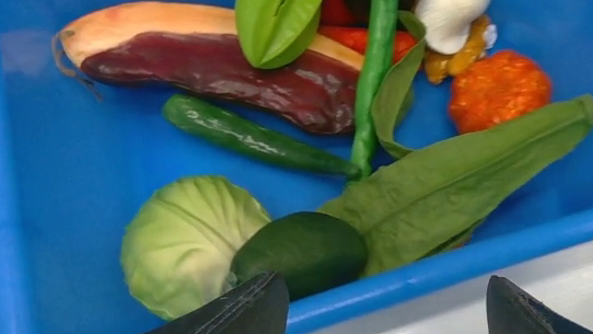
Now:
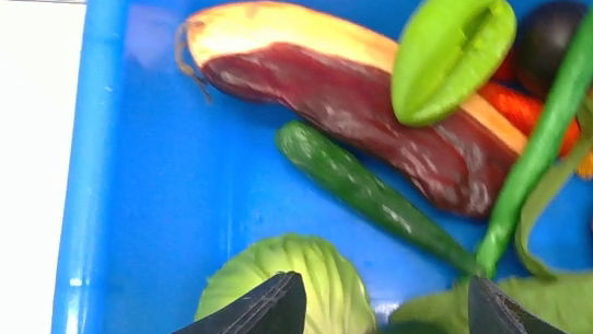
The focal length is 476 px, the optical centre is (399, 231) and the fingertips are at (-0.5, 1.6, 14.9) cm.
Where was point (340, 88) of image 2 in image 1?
[203, 56]
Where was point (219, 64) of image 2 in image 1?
[95, 60]
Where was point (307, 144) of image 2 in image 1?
[190, 110]
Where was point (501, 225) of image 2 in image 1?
[363, 128]
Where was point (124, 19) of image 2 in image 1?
out of view
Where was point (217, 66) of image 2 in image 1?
[93, 62]
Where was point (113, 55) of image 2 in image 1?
out of view
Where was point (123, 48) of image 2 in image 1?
out of view
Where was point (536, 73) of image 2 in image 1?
[360, 4]
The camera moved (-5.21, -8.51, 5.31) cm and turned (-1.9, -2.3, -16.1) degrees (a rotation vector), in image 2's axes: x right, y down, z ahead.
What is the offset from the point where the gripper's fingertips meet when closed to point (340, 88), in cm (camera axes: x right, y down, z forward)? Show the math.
In image 1: (203, 56)
Lens distortion: small
With the camera's turn undone = (203, 56) rotated by (1.9, 2.3, 16.1) degrees = (280, -5)
Shift in y = -5 - 88 = -93 px
Pixels from centre = -5 - 231 = -236 px
Depth = (focal length * move down - pixels from centre * move ahead) / shift = (476 * (-8.51) - (-236) * 5.31) / (-93) = (-4050.76 - (-1253.16)) / (-93) = -2797.6 / (-93) = 30.1 cm
Right of the camera = (x - centre x) * depth / focal length = (340 - 399) * 30.1 / 476 = -3.7 cm
Down from the camera = (y - centre y) * depth / focal length = (88 - 231) * 30.1 / 476 = -9.0 cm
Offset = (right, down, depth) - fingertips = (-3.7, -9.0, 30.1) - (-0.5, 1.6, 14.9) = (-3.2, -10.6, 15.2) cm
Between the fingers? no
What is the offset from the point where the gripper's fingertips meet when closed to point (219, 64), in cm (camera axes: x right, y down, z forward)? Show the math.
In image 1: (95, 60)
Lens distortion: small
With the camera's turn undone = (95, 60) rotated by (1.9, 2.3, 16.1) degrees = (177, -29)
Shift in y = -29 - 64 = -93 px
Pixels from centre = -29 - 231 = -260 px
Depth = (focal length * move down - pixels from centre * move ahead) / shift = (476 * (-8.51) - (-260) * 5.31) / (-93) = (-4050.76 - (-1380.6)) / (-93) = -2670.16 / (-93) = 28.7 cm
Right of the camera = (x - centre x) * depth / focal length = (219 - 399) * 28.7 / 476 = -10.9 cm
Down from the camera = (y - centre y) * depth / focal length = (64 - 231) * 28.7 / 476 = -10.1 cm
Offset = (right, down, depth) - fingertips = (-10.9, -10.1, 28.7) - (-0.5, 1.6, 14.9) = (-10.4, -11.7, 13.8) cm
Between the fingers? no
